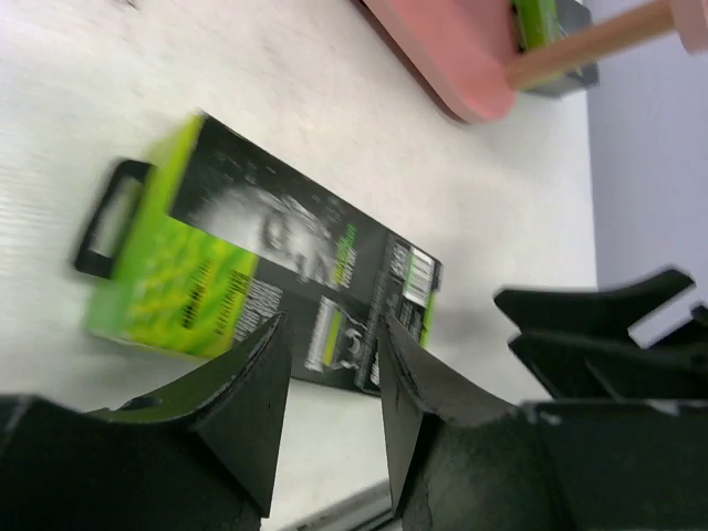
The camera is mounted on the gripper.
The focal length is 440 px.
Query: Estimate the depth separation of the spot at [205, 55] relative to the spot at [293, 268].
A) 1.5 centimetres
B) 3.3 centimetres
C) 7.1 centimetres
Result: B)
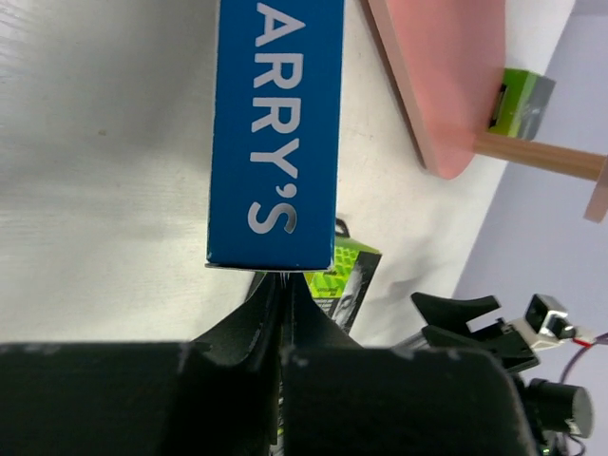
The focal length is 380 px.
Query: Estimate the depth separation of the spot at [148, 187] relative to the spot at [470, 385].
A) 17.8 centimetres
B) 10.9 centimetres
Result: A)
